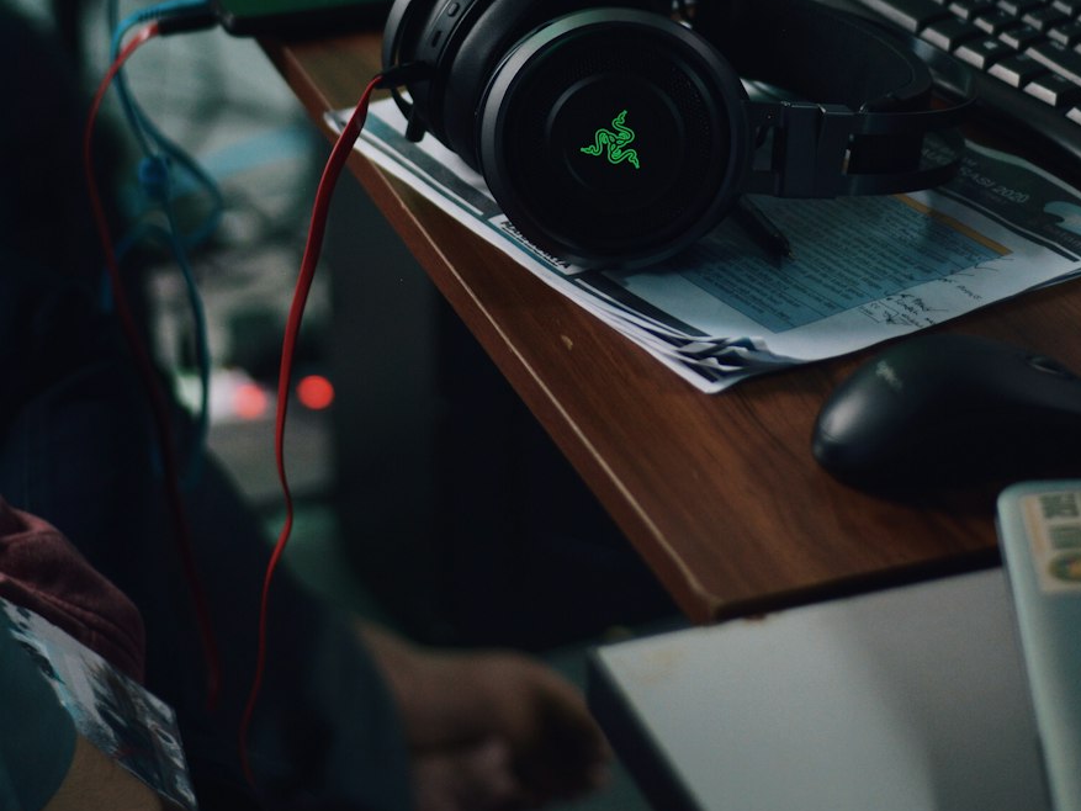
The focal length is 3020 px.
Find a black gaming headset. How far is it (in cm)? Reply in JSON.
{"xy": [648, 93], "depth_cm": 103.1}
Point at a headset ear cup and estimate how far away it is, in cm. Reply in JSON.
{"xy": [614, 137], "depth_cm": 103.2}
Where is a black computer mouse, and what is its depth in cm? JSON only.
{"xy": [958, 415], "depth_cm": 93.8}
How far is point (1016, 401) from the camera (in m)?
0.94
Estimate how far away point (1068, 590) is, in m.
0.86
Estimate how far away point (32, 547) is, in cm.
109.9
